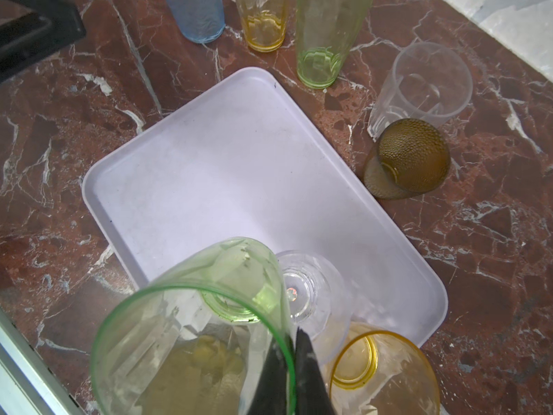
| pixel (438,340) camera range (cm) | 26 |
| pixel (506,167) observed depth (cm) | 31 |
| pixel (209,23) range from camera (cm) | 32 |
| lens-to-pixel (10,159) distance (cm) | 30 |
